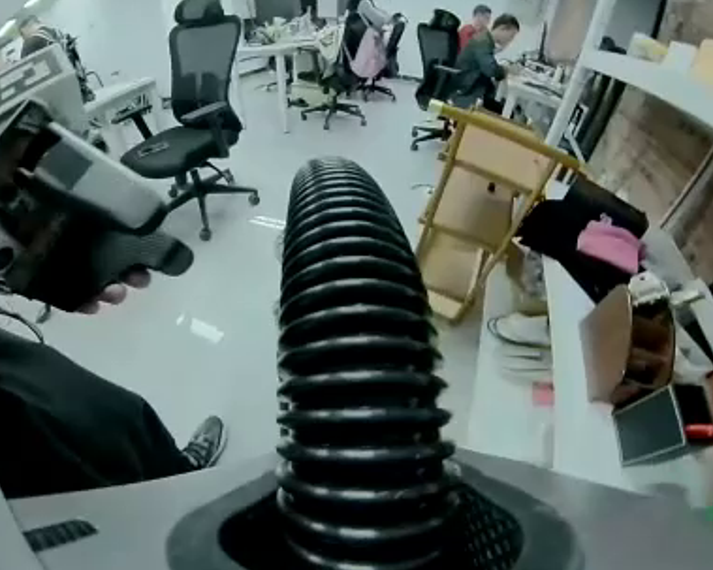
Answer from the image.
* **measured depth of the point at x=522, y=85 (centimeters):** 151.0
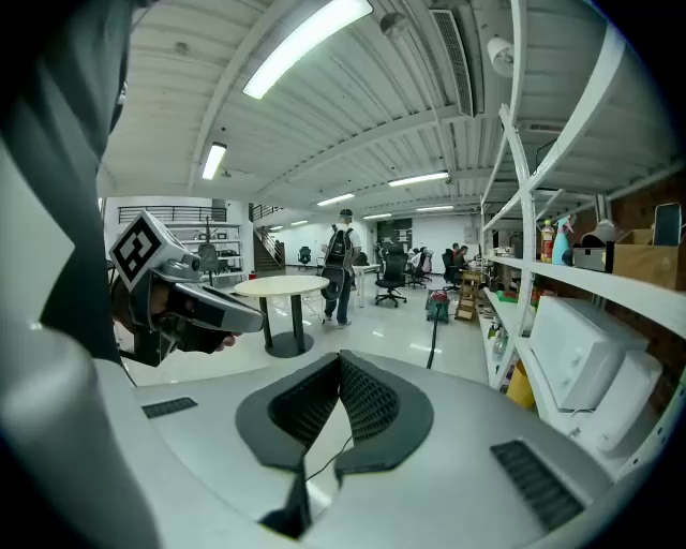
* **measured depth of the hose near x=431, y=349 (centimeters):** 160.3
